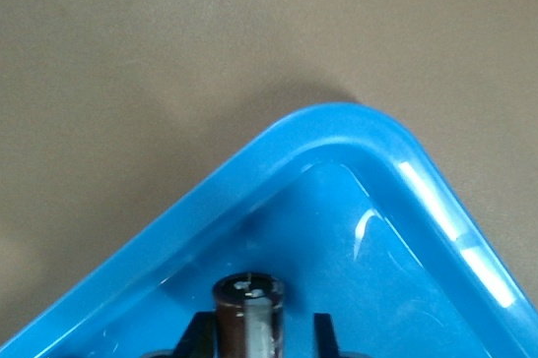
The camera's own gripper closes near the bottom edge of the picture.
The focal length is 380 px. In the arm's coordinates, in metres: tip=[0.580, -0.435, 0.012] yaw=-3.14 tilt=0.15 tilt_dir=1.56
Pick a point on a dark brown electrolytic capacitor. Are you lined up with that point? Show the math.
Dark brown electrolytic capacitor: at (248, 297)
Where the gripper would land: (262, 346)
Offset right in the image ≈ -0.003 m
Offset up in the image ≈ 0.030 m
Image right, in the arm's axes = (cos(yaw), sin(yaw)) = (cos(-3.14), sin(-3.14)) = (-1.000, -0.002)
Image up, in the arm's axes = (-sin(yaw), cos(yaw)) = (0.002, -1.000)
Move = offset right * image right + offset up * image up = -0.003 * (-1.000, -0.002) + 0.030 * (0.002, -1.000) = (0.003, -0.030) m
Target = tip + move = (0.580, -0.435) + (0.003, -0.030) = (0.583, -0.465) m
Distance to move = sqrt(0.003^2 + (-0.030)^2) = 0.030 m
Lined up (within 0.02 m)? 0.030 >= 0.02, so no
